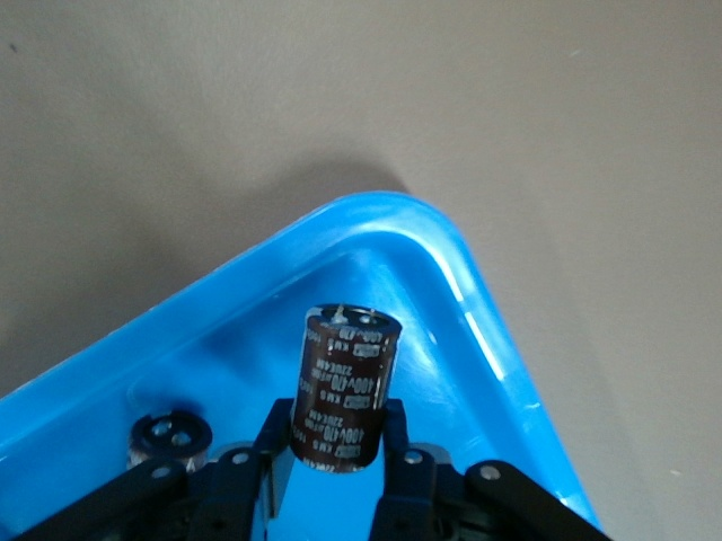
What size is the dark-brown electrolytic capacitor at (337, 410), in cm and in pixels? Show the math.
Physical span: about 4.9 cm
Endpoints: (327, 470), (356, 307)
Span in pixels = sqrt((356 - 327)^2 + (470 - 307)^2) = 166 px
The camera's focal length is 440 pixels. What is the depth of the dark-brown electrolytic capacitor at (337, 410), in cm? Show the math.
Depth = focal length * physical span / span in pixels = 440 * 4.9 / 166 = 13.0 cm
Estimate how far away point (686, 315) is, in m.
0.214
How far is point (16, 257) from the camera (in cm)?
15.0
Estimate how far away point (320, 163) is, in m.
0.161
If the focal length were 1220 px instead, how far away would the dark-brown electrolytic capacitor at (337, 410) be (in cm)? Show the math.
Depth = focal length * physical span / span in pixels = 1220 * 4.9 / 166 = 36.0 cm
